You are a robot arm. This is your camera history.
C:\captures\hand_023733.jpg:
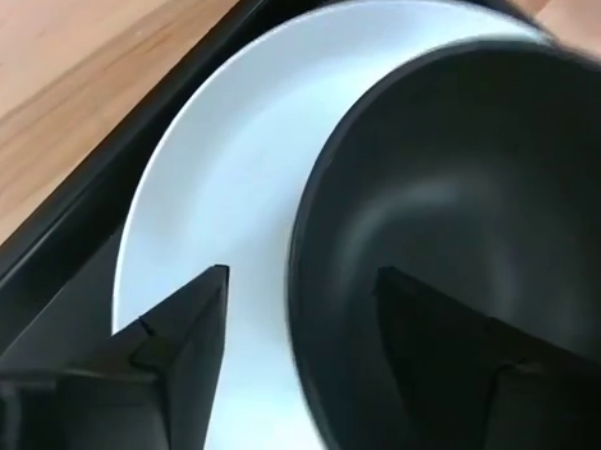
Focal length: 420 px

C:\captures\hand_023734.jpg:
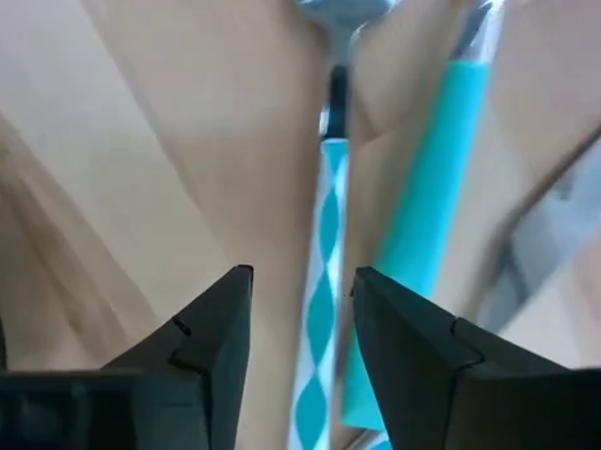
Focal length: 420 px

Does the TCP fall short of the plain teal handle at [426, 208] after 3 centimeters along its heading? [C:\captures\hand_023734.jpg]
No.

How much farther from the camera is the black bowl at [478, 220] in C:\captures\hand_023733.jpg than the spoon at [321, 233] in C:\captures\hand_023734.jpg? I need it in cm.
2.4 centimeters.

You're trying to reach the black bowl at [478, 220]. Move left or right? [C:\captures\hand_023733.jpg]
Right.

